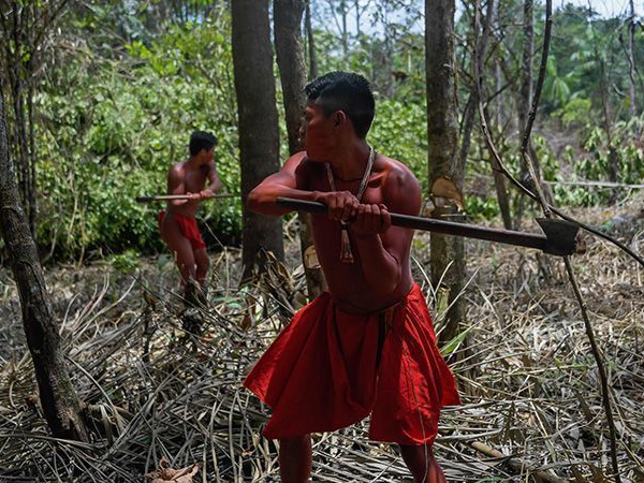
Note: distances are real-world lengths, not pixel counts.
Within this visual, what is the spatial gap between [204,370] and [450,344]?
3.73ft

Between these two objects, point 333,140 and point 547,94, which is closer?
point 333,140

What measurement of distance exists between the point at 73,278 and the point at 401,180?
6.50m

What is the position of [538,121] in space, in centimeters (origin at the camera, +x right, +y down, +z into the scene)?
(618, -342, 1927)

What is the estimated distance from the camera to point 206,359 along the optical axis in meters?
3.16

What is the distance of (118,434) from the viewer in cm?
282

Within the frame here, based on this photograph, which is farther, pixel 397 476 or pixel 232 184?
pixel 232 184

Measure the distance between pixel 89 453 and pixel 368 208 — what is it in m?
1.68

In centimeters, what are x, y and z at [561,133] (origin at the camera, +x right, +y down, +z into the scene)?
(784, -353, 2204)

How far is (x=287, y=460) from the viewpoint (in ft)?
6.94

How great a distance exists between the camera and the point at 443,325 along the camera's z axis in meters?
3.41

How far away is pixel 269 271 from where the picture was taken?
11.7 feet

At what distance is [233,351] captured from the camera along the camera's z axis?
319 centimetres

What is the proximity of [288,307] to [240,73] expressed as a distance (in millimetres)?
2266

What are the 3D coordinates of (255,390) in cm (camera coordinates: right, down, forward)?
(-21, 48, 217)

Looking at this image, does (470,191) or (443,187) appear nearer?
(443,187)

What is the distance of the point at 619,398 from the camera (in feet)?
10.5

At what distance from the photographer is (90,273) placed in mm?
8094

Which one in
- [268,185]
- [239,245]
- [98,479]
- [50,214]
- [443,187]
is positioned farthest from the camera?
[239,245]

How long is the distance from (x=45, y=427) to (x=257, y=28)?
3.17m

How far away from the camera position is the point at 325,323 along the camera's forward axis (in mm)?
2160

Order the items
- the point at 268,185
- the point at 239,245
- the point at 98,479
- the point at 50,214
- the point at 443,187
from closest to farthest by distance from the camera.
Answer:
the point at 268,185
the point at 98,479
the point at 443,187
the point at 50,214
the point at 239,245

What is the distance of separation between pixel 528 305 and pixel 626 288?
0.93 meters
